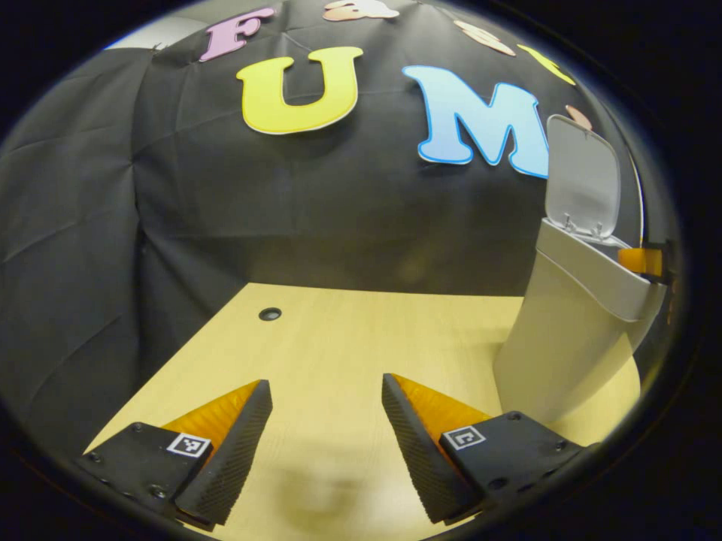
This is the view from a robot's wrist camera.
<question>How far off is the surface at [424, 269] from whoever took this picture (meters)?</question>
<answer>Roughly 0.573 m.</answer>
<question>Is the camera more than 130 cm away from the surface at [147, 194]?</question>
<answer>Nope.</answer>
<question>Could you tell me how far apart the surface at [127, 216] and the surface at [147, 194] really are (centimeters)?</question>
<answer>Roughly 11.1 cm.</answer>
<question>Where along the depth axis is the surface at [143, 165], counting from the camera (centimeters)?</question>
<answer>Roughly 49.0 cm.</answer>
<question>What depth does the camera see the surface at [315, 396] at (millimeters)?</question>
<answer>Roughly 328 mm.</answer>
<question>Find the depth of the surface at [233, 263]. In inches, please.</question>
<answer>Roughly 23.8 in.</answer>
